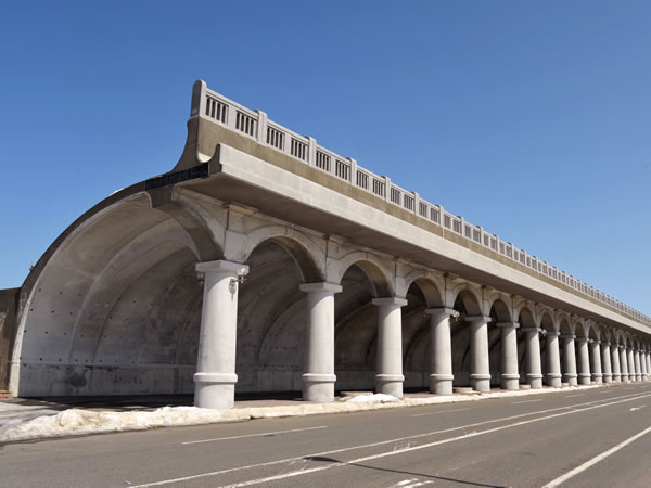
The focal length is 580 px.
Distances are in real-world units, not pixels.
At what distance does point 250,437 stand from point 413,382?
1529 inches

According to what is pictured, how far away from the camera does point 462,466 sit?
8.87m

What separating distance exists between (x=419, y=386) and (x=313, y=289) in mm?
30554

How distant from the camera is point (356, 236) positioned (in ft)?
75.9

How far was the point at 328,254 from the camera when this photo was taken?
22891 mm

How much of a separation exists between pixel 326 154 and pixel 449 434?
11.7 m

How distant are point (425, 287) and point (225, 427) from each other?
1795 centimetres

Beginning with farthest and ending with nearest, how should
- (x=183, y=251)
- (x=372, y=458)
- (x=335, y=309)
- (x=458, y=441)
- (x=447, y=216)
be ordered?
(x=335, y=309)
(x=447, y=216)
(x=183, y=251)
(x=458, y=441)
(x=372, y=458)

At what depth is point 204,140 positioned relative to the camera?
16.9 meters

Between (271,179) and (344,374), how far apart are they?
24844 mm

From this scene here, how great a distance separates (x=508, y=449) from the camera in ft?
35.4

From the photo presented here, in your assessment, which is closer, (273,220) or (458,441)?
(458,441)

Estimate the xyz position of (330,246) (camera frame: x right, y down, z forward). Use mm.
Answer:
(193, 107, 23078)

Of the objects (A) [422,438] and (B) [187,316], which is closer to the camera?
(A) [422,438]

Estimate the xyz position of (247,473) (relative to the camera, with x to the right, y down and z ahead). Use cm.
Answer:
(-105, 310, 791)

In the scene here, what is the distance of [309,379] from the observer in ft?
70.2

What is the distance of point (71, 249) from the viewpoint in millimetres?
22172

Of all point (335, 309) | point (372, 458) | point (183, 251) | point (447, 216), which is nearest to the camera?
point (372, 458)

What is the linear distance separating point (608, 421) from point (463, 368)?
42.0 metres

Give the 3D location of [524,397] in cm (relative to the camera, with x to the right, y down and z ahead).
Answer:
(1098, 847, 3225)

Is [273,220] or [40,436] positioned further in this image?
[273,220]

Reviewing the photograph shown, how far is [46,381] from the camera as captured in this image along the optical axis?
22.7m

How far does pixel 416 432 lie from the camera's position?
13438mm
